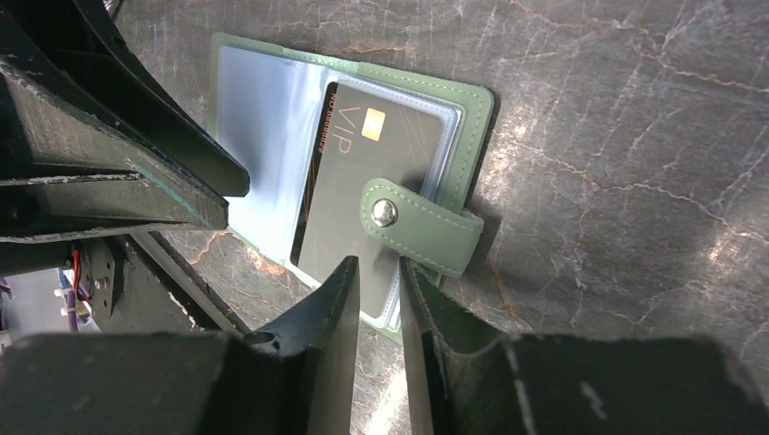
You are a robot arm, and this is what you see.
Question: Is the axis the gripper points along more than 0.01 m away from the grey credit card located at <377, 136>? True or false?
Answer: True.

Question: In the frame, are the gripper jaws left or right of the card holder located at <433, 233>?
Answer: Left.

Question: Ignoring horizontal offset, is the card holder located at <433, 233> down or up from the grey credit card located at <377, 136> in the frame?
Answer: Down.

